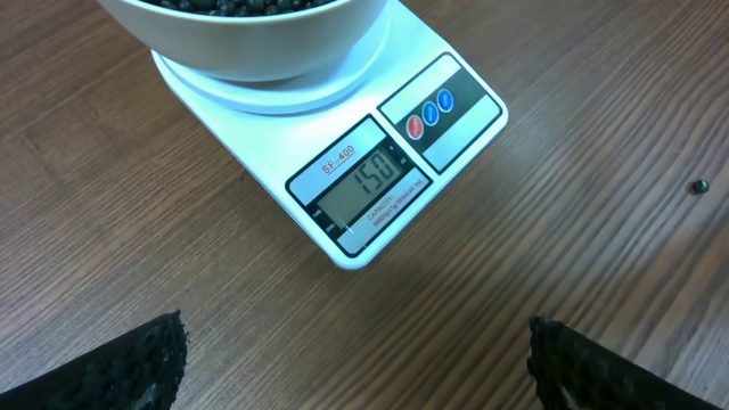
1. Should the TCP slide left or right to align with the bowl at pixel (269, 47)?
That's left.
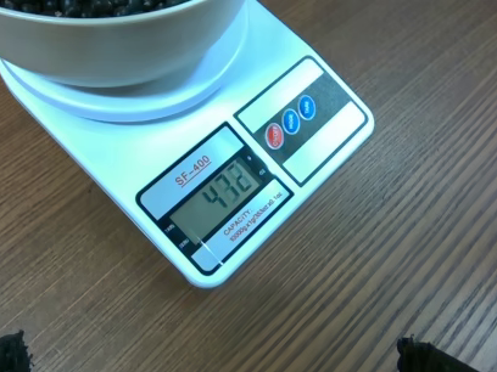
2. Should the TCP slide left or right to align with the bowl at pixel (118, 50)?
That's left.
